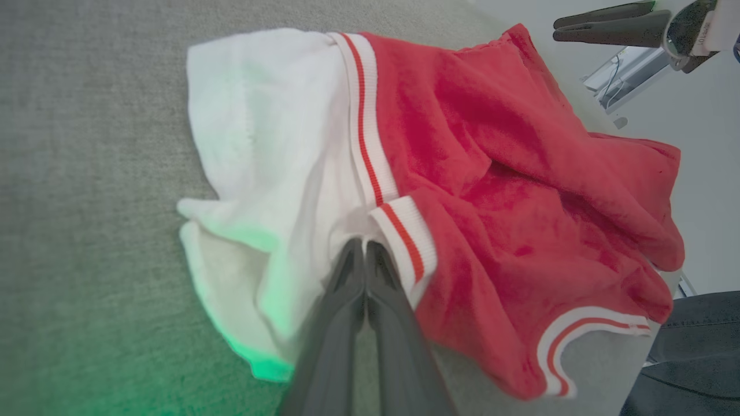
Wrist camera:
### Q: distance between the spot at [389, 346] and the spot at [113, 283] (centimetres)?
7.1 cm

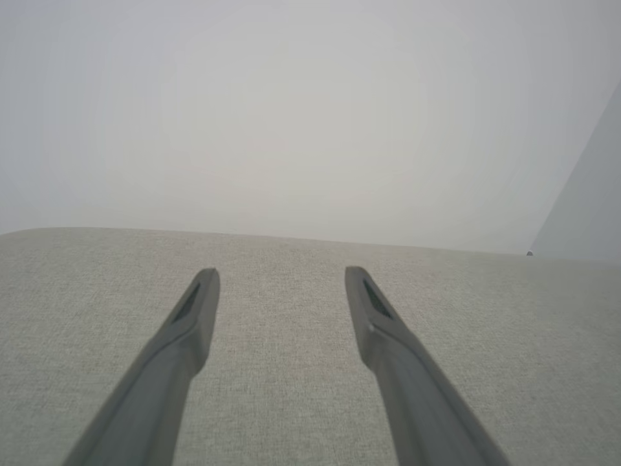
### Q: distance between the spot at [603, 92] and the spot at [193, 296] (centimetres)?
86.0 cm

